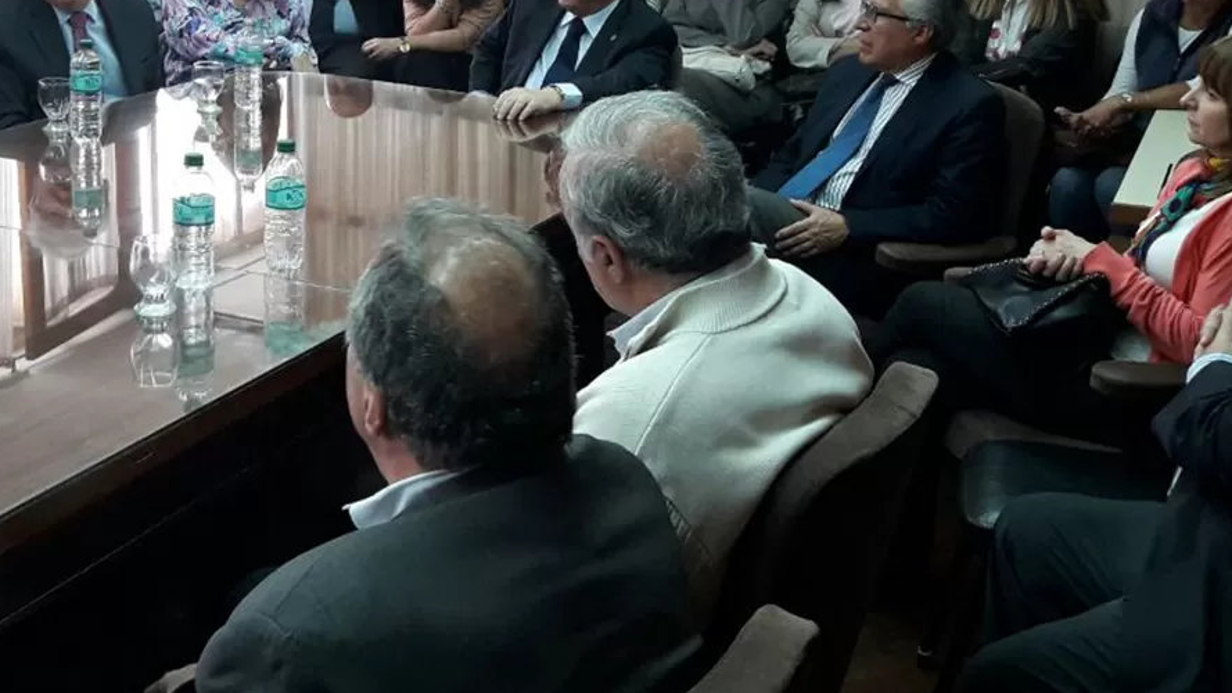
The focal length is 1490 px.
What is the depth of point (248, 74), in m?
3.97
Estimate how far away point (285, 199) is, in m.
2.62
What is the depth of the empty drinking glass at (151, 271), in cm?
229.7
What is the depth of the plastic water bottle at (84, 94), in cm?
333.0
